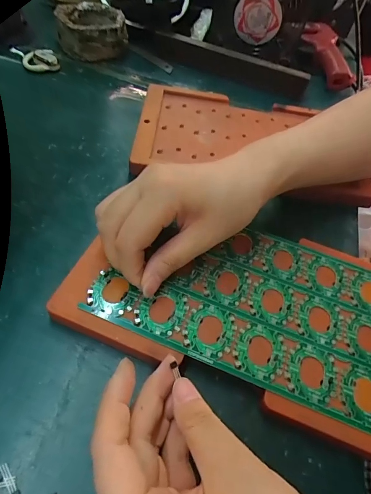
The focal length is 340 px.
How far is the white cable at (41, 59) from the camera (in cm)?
39.8
